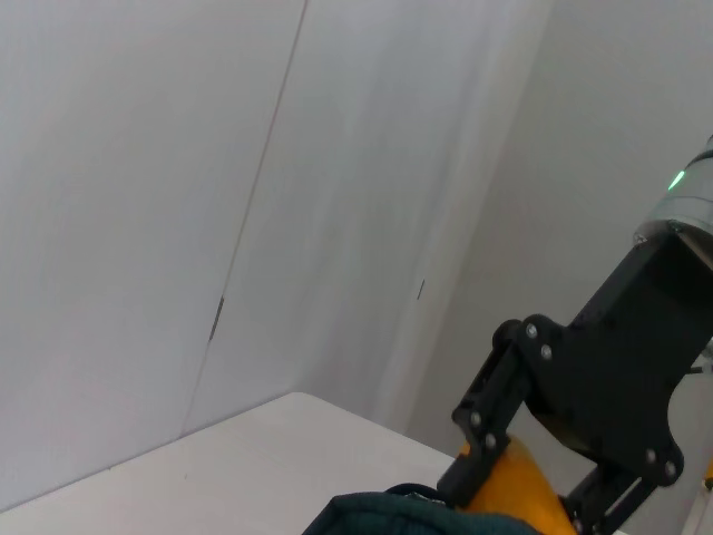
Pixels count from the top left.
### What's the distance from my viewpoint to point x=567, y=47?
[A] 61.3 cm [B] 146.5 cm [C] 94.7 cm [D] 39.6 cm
B

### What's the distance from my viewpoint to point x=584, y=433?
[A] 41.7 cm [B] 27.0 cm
B

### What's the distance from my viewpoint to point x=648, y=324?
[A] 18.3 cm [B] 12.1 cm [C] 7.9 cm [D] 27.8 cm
D

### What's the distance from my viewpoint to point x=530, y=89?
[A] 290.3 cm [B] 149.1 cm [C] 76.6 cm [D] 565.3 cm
B

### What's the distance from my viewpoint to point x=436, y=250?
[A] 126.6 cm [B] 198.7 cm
A

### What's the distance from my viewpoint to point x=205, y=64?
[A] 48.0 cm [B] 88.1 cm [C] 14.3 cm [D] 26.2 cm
A

